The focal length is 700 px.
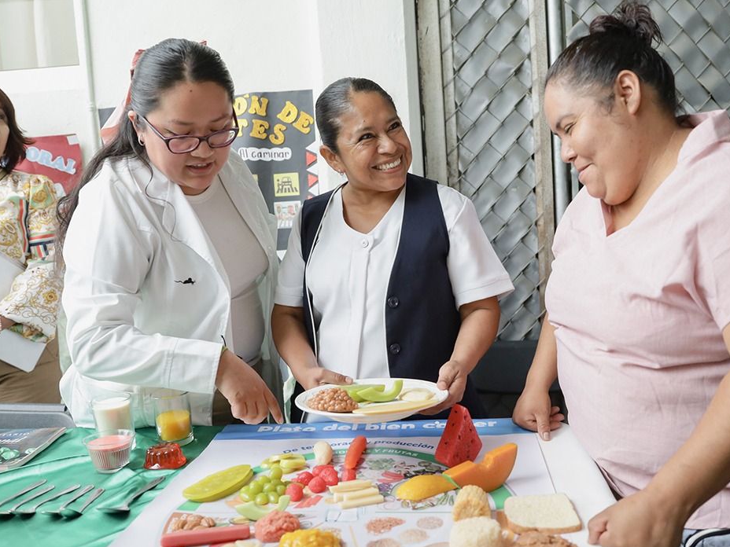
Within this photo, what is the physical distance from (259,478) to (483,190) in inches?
77.4

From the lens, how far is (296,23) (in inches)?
127

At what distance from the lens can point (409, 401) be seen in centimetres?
156

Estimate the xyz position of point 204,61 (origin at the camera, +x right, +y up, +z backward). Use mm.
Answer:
(-405, 535, -1798)

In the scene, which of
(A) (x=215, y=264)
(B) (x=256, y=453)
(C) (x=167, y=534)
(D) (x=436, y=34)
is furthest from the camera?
(D) (x=436, y=34)

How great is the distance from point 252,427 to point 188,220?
566mm

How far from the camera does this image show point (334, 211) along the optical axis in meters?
2.11

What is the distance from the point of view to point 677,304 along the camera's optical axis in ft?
3.85

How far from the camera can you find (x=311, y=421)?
73.5 inches

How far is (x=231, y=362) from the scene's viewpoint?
5.42ft

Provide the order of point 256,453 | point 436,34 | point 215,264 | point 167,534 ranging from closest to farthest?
point 167,534
point 256,453
point 215,264
point 436,34

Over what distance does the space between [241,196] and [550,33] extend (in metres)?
1.58

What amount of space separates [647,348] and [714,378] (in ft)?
0.40

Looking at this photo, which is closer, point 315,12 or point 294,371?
point 294,371

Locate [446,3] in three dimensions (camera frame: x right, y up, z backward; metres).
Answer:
(0.34, 1.13, -2.94)

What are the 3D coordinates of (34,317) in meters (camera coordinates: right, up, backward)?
(-1.36, -0.18, -2.95)

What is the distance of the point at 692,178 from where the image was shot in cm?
117

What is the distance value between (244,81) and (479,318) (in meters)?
1.87

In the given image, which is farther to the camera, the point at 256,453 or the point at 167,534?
the point at 256,453

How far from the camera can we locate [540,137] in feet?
9.70

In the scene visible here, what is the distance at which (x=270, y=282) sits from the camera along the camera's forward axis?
2.22 meters

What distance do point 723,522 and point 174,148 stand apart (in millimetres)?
1457

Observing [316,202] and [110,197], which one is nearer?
[110,197]
